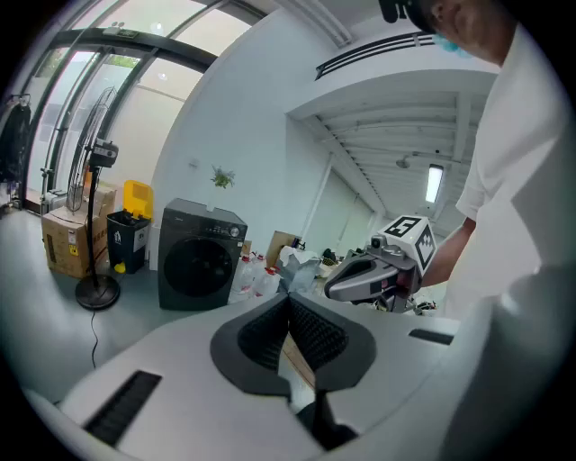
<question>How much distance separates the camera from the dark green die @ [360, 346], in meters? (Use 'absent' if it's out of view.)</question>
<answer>absent</answer>
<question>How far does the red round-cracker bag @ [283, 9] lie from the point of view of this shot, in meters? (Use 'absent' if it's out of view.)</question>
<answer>absent</answer>
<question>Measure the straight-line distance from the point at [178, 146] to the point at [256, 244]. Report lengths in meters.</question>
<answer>1.58 meters</answer>
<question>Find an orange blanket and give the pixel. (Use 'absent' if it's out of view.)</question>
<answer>absent</answer>
